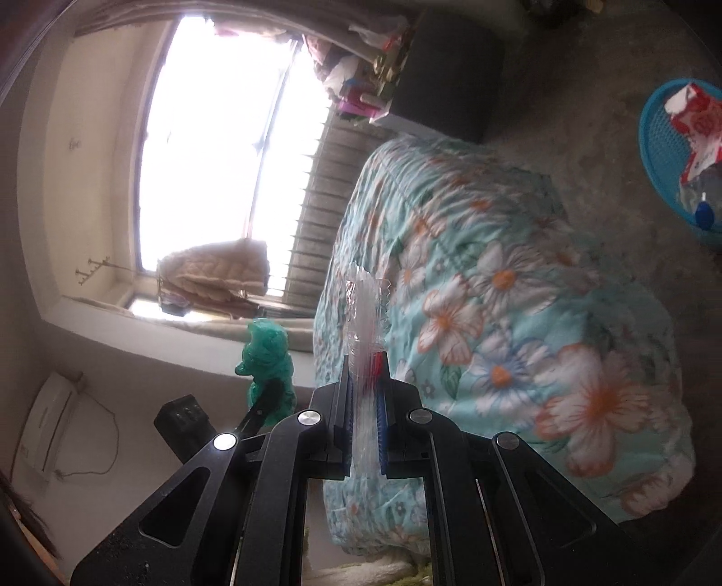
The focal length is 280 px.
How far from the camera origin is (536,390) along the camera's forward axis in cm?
11.2

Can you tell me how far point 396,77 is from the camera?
77.7 cm

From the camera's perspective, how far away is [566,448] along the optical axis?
0.282 ft

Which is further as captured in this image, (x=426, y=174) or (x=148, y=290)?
(x=148, y=290)

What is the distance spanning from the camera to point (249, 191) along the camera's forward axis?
2.175 m

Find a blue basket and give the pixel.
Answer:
(659, 180)

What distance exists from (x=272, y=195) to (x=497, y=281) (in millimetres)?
2405

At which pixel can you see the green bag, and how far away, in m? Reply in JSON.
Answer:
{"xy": [266, 361], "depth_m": 0.258}

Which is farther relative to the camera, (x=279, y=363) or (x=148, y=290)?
(x=148, y=290)

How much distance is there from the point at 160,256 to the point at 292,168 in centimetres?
134.1

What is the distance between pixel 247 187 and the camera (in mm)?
2159

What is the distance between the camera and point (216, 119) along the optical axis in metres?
1.778

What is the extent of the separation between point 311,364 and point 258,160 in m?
1.712

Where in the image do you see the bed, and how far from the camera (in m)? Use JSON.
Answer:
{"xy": [497, 293], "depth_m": 0.151}

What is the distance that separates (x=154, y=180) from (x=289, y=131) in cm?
143.6

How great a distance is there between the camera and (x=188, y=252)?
1864mm

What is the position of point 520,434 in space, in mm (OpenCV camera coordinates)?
(76, 69, 110)

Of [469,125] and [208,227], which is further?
[208,227]

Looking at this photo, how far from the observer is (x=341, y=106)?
1014 millimetres

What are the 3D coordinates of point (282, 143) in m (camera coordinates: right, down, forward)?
(-0.714, -1.259, 1.964)
